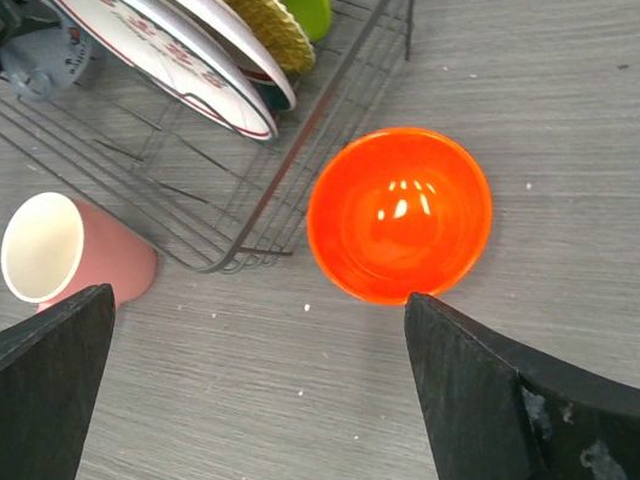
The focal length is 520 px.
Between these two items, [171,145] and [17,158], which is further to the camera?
[17,158]

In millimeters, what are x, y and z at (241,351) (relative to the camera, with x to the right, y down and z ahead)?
(-62, 87, 404)

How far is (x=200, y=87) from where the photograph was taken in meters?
0.430

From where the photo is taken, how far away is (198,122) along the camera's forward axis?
0.463 m

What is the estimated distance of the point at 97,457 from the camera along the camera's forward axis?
1.402ft

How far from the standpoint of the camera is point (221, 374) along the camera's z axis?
1.330ft

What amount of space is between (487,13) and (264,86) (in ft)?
0.580

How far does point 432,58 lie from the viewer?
40.1 cm

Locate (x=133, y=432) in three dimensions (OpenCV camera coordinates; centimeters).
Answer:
(-15.7, 16.1, 42.0)

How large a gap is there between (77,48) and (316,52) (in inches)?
8.99

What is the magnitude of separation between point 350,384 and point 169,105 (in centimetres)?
30.0

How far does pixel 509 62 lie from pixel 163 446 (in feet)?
1.284

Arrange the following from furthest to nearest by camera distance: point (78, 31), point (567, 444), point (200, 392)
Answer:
point (78, 31)
point (200, 392)
point (567, 444)

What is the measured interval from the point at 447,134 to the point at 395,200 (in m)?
0.073

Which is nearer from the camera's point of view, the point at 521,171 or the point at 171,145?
the point at 521,171

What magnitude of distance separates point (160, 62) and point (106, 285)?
330 millimetres

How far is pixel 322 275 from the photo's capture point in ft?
1.295

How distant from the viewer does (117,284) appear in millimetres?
397

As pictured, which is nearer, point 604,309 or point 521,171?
point 604,309

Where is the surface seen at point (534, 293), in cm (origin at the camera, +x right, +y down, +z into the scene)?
(13.4, 3.4, 34.4)

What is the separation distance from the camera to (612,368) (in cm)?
32.2

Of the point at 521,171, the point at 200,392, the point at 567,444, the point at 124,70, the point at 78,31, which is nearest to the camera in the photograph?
the point at 567,444

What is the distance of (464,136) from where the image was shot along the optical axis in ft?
1.249
